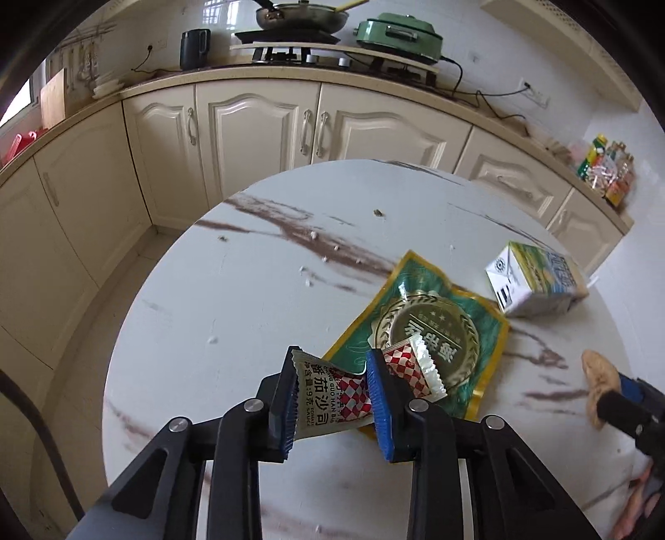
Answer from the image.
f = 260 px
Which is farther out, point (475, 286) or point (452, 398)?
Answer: point (475, 286)
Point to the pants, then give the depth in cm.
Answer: Pants not visible.
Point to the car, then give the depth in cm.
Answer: Car not found.
